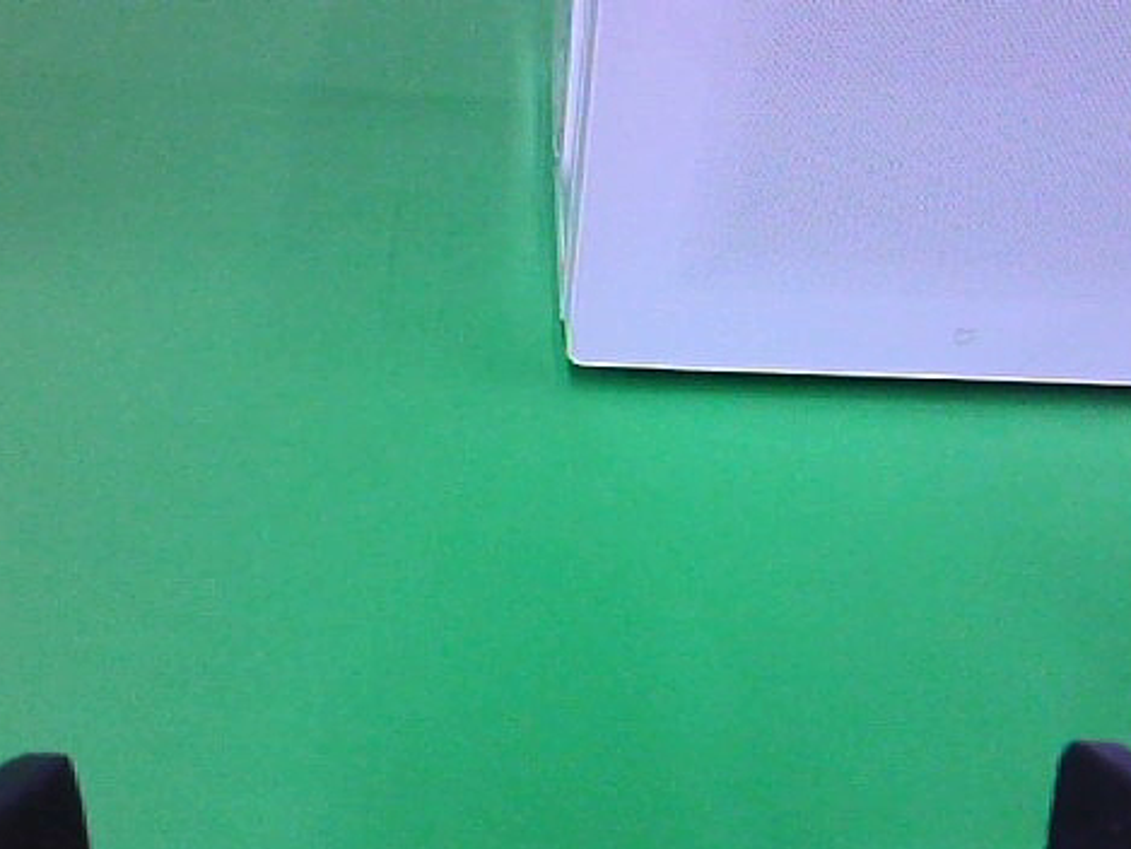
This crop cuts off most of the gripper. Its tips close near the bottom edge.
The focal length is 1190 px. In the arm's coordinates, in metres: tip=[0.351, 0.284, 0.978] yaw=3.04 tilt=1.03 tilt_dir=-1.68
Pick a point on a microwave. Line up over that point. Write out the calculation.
Microwave: at (965, 191)
Spot straight below the gripper: below the picture
Error right in the picture ≈ 0.160 m
Error up in the picture ≈ 0.341 m
Picture right, in the arm's axes = (cos(yaw), sin(yaw)) = (cos(3.04), sin(3.04)) = (-0.995, 0.101)
Picture up, in the arm's axes = (-sin(yaw), cos(yaw)) = (-0.101, -0.995)
Move = error right × picture right + error up × picture up = 0.160 × (-0.995, 0.101) + 0.341 × (-0.101, -0.995) = (-0.194, -0.323) m
Target = tip + move = (0.351, 0.284) + (-0.194, -0.323) = (0.157, -0.039) m
Distance to move = √((-0.194)² + (-0.323)²) = 0.377 m
Lined up before the move (within 0.02 m)? 0.377 ≥ 0.02, so no
